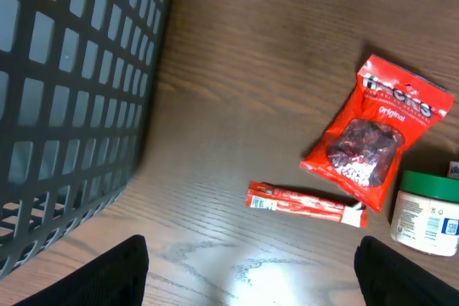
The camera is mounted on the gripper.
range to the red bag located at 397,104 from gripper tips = 0.289 metres
